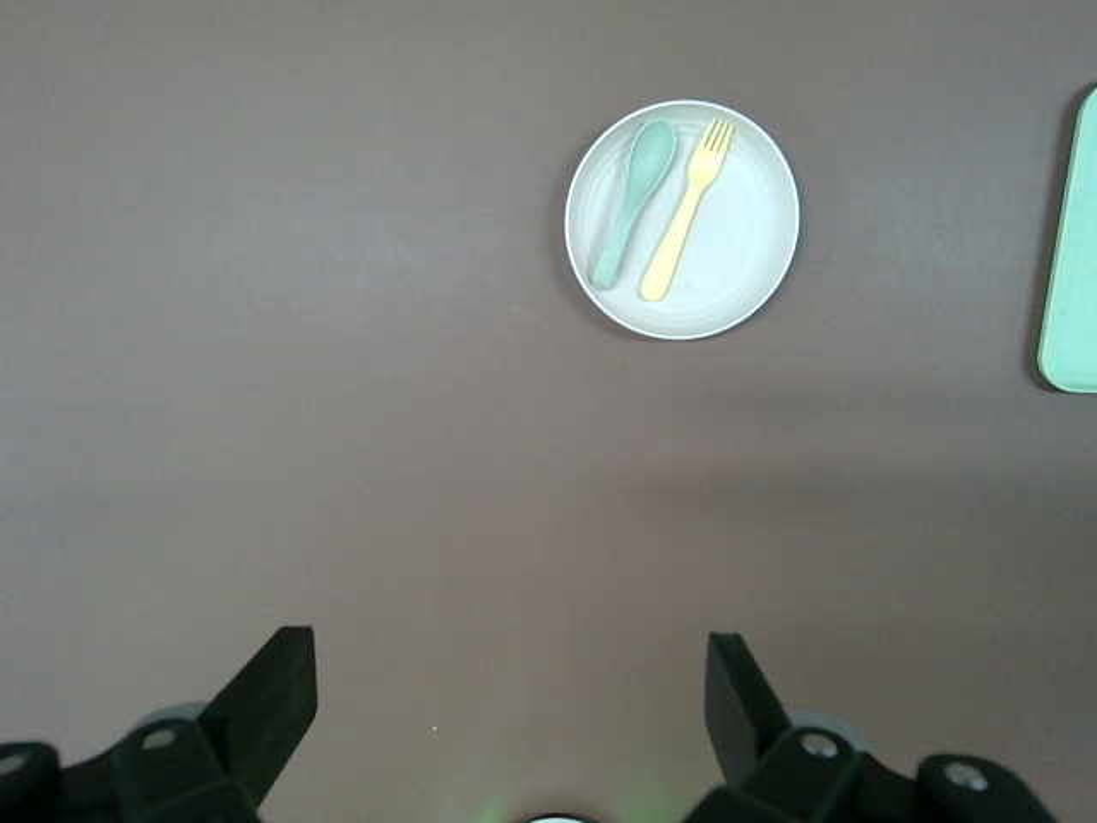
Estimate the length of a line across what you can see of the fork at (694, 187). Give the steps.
Actual span ≈ 16.4 cm
Opposite edges: (646, 299), (724, 120)
Apparent span = √((724 − 646)² + (299 − 120)²) = 195 px
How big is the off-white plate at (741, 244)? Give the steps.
Actual span ≈ 20.0 cm
Opposite edges: (682, 102), (682, 338)
Apparent span = 338 − 102 = 236 px
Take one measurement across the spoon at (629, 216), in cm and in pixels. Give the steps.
Actual span ≈ 14.7 cm
Opposite edges: (606, 288), (662, 121)
Apparent span = √((662 − 606)² + (288 − 121)²) = 176 px
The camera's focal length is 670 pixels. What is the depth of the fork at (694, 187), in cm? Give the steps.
Distance = focal length × actual span ÷ apparent span = 670 × 16.4 ÷ 195 = 56.3 cm
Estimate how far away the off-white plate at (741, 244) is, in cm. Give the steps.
Distance = focal length × actual span ÷ apparent span = 670 × 20.0 ÷ 236 = 56.8 cm
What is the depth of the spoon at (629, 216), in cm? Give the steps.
Distance = focal length × actual span ÷ apparent span = 670 × 14.7 ÷ 176 = 56.0 cm
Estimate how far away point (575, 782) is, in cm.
68.3
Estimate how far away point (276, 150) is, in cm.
59.2
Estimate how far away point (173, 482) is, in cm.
64.8
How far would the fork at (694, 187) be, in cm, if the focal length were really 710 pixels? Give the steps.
Distance = focal length × actual span ÷ apparent span = 710 × 16.4 ÷ 195 = 59.7 cm
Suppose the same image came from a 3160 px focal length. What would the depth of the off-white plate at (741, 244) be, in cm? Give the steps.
Distance = focal length × actual span ÷ apparent span = 3160 × 20.0 ÷ 236 = 267.8 cm
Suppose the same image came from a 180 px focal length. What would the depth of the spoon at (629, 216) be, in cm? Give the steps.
Distance = focal length × actual span ÷ apparent span = 180 × 14.7 ÷ 176 = 15.0 cm
